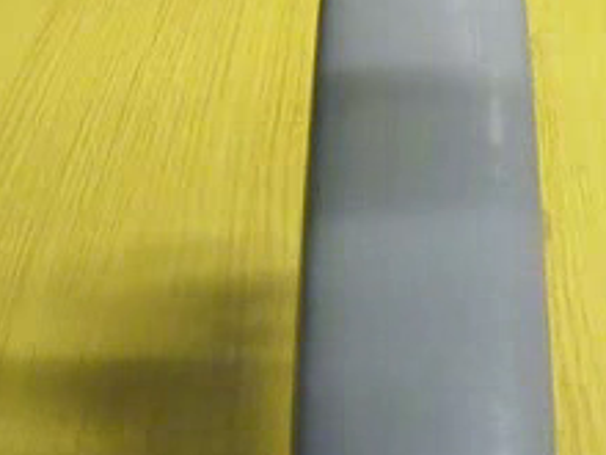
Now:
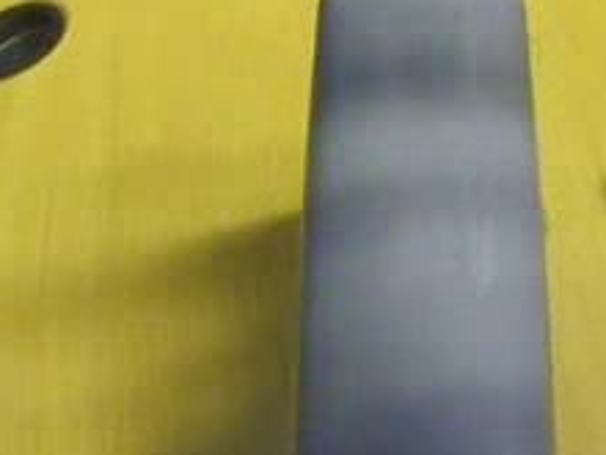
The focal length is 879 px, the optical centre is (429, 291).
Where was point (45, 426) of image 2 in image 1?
[234, 73]
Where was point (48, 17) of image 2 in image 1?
out of view
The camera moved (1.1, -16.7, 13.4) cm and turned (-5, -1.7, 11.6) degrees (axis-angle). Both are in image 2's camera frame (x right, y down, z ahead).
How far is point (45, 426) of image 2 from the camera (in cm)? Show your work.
Same point in image 1: (234, 73)
Lens distortion: too large to triangulate
Estimated depth ≈ 23.3 cm
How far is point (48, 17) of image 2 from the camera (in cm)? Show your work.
Same point in image 1: out of view, so can't triangulate
Estimated depth ≈ 33.4 cm
